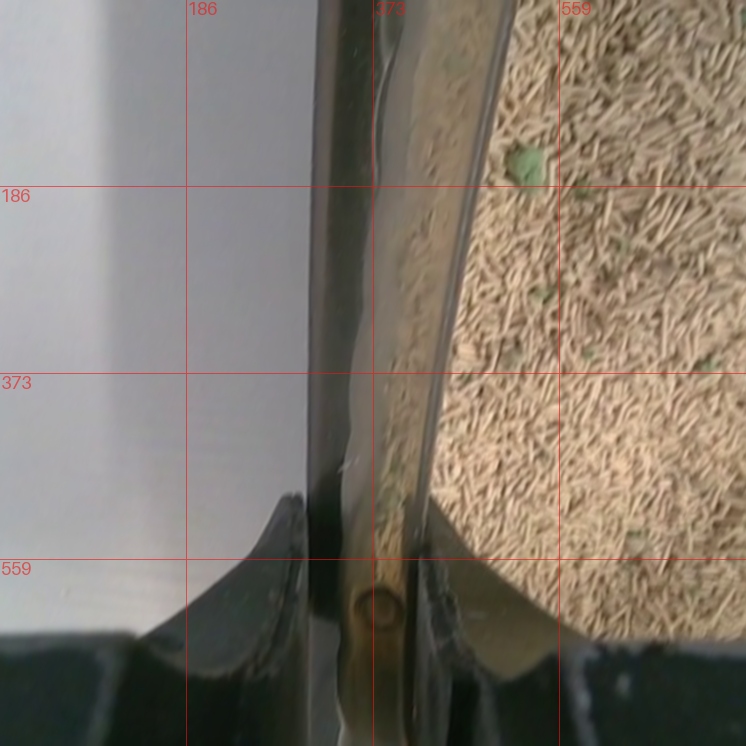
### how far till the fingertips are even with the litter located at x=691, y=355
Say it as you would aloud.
four centimetres

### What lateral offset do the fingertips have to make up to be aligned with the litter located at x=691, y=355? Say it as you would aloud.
eight centimetres to the right

